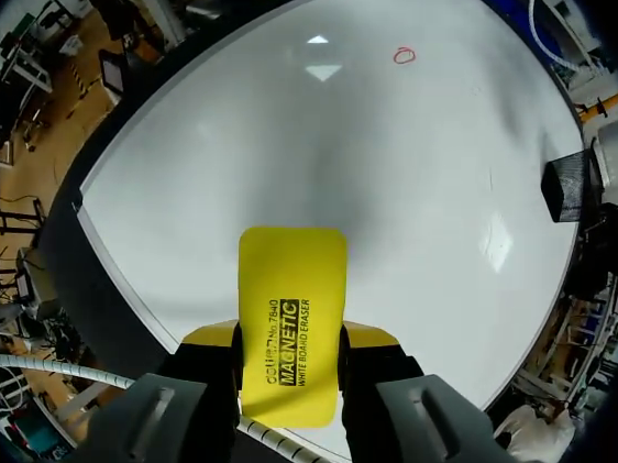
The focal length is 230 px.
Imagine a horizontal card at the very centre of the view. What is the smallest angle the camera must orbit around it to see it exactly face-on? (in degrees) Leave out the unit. 3
